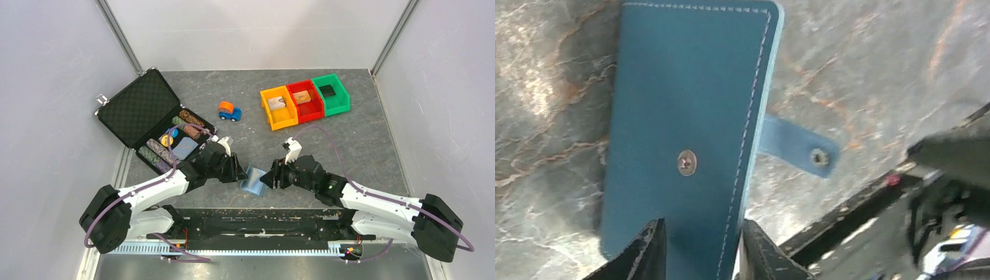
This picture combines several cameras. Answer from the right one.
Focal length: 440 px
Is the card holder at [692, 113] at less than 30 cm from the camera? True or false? true
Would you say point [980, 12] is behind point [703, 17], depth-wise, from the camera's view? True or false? true
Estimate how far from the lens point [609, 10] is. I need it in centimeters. 17.3 cm
